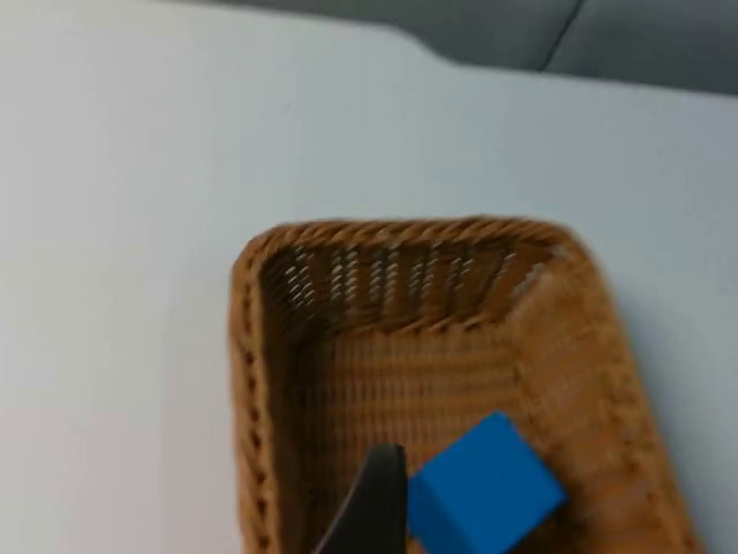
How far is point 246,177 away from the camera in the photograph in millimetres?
453

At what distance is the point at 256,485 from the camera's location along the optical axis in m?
0.297

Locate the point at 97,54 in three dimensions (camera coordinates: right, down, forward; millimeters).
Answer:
(-183, -156, 474)

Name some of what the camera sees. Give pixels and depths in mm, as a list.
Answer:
- blue cube (490, 486): 318 mm
- basket (404, 231): 374 mm

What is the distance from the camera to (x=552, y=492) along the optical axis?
1.060 ft

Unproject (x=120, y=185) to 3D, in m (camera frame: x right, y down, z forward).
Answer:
(-0.153, -0.063, 0.430)

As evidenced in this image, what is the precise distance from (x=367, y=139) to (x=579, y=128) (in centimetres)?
17.1

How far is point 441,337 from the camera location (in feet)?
1.369

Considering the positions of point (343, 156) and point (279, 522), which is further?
point (343, 156)

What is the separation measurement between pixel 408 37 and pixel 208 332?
297 mm

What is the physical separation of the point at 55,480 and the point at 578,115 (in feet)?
1.431

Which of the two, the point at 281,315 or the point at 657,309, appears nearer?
the point at 281,315

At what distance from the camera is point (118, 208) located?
42.2 cm

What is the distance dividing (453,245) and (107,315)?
19.2 cm

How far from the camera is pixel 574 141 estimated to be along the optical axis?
1.755 feet

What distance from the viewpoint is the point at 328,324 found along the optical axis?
401mm

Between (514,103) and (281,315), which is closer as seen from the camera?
(281,315)

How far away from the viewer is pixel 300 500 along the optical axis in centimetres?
35.2
